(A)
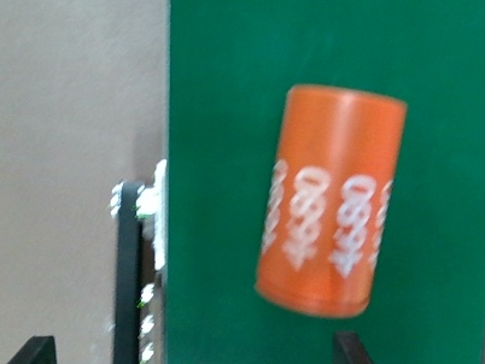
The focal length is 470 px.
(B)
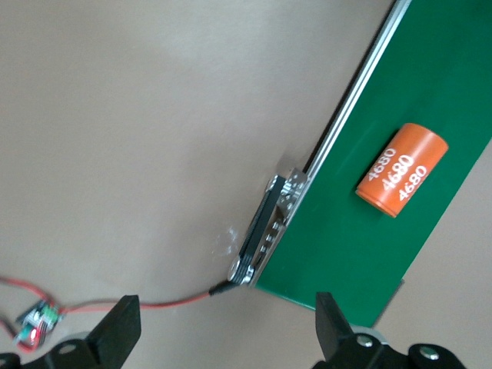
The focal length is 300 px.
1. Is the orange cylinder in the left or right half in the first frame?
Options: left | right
right
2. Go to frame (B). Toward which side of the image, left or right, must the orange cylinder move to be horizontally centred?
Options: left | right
left
